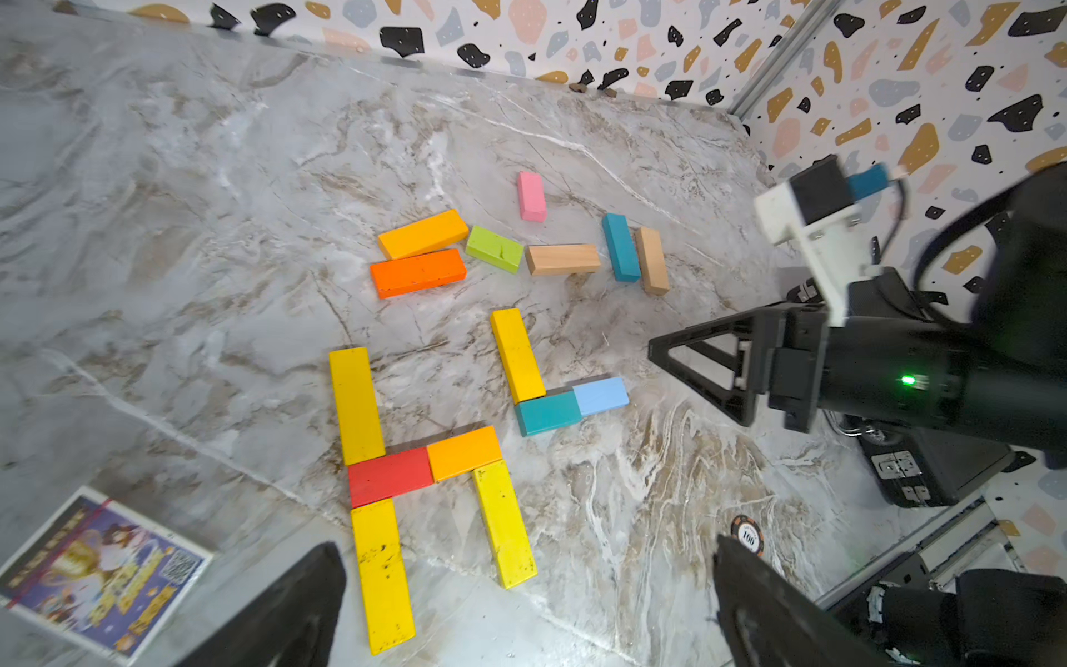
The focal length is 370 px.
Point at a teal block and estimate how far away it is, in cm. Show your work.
Pixel: (546, 413)
Endpoints: (518, 420), (578, 405)
Span in pixels = √((578 - 518)² + (420 - 405)²) = 62 px
Actual span ≈ 6.2 cm
Depth = focal length · actual span / span in pixels = 370 · 6.2 / 62 = 37.0 cm
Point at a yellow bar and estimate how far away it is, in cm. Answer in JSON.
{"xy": [505, 526], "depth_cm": 30.6}
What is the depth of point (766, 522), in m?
0.408
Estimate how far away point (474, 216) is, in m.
0.437
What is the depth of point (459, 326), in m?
0.377
